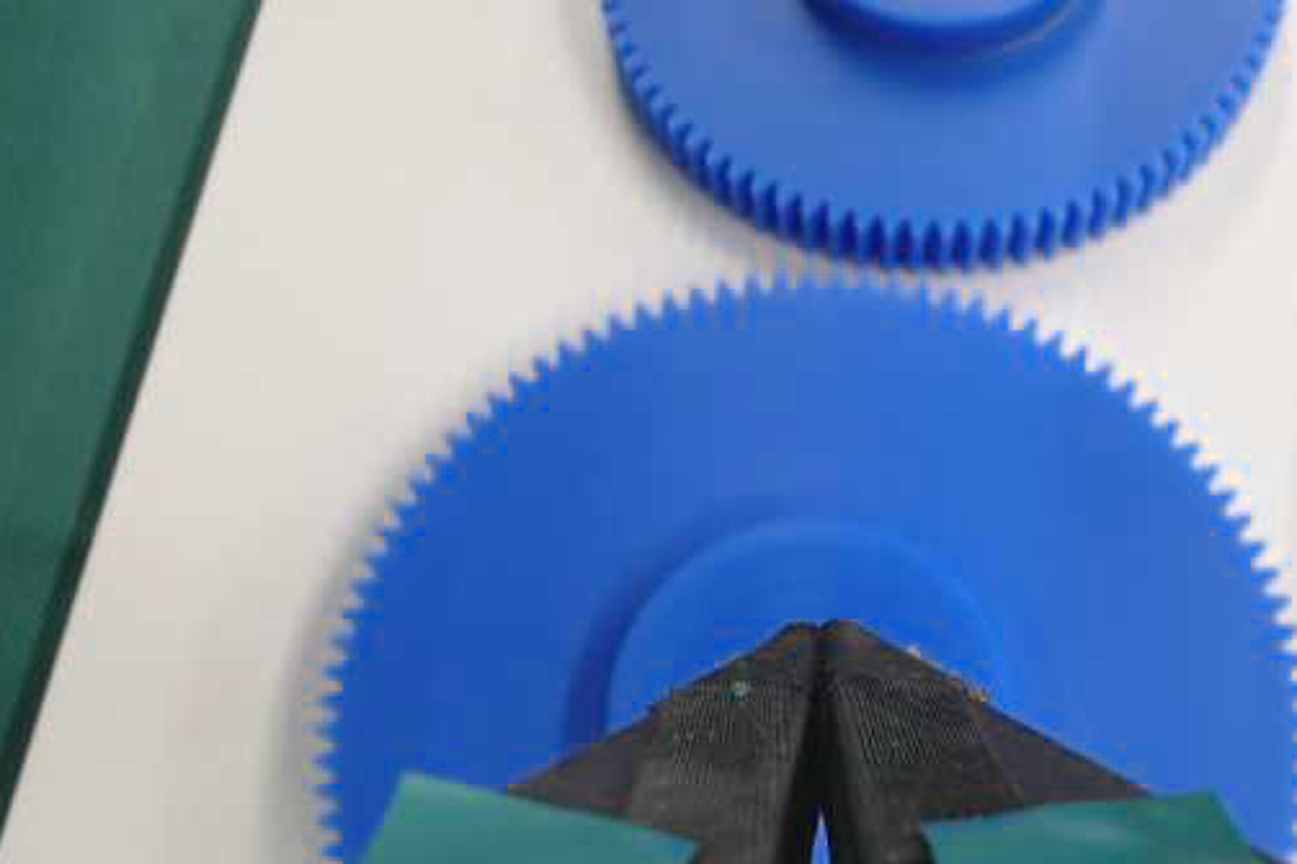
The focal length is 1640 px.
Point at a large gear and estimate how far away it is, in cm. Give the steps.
Pixel: (875, 130)
Endpoints: (656, 134), (1220, 134)
Size in the image = 1220 - 656 = 564 px
True size ~ 9.5 cm
Depth = focal length * true size / size in the image = 1640 * 9.5 / 564 = 27.6 cm
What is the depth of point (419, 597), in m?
0.26
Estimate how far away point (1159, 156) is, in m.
0.27
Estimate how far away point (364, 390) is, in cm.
27.5
